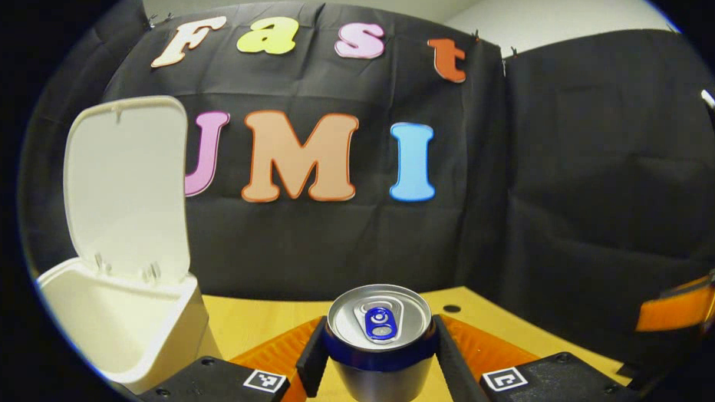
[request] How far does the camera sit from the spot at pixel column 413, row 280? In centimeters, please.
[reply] 76.9 centimeters
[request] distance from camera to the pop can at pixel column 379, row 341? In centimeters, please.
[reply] 9.9 centimeters
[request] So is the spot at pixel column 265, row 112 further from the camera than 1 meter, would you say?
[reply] nope
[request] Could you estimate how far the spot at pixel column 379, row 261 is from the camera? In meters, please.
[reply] 0.746 meters
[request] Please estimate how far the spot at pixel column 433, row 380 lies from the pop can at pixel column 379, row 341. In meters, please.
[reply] 0.372 meters
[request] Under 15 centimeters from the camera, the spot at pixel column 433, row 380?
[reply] nope
